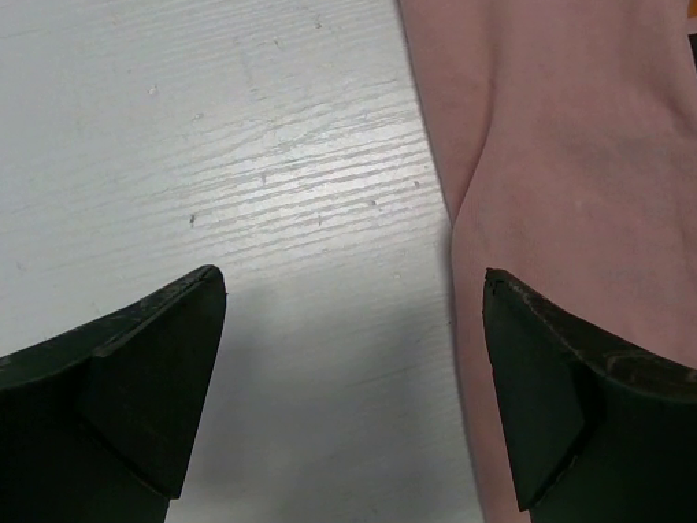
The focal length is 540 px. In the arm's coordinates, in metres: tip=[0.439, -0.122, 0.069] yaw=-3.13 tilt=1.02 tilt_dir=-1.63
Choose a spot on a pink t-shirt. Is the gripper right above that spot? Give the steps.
Pink t-shirt: at (616, 67)
Where the gripper would land: (338, 283)
Error right in the picture ≈ 0.109 m
Error up in the picture ≈ 0.087 m
Picture right, in the arm's axes = (cos(yaw), sin(yaw)) = (cos(-3.13), sin(-3.13)) = (-1.000, -0.012)
Picture up, in the arm's axes = (-sin(yaw), cos(yaw)) = (0.012, -1.000)
Move = error right * picture right + error up * picture up = 0.109 * (-1.000, -0.012) + 0.087 * (0.012, -1.000) = (-0.108, -0.088) m
Target = tip + move = (0.439, -0.122) + (-0.108, -0.088) = (0.331, -0.210) m
Distance to move = sqrt((-0.108)^2 + (-0.088)^2) = 0.139 m
Lined up (within 0.02 m)? 0.139 >= 0.02, so no
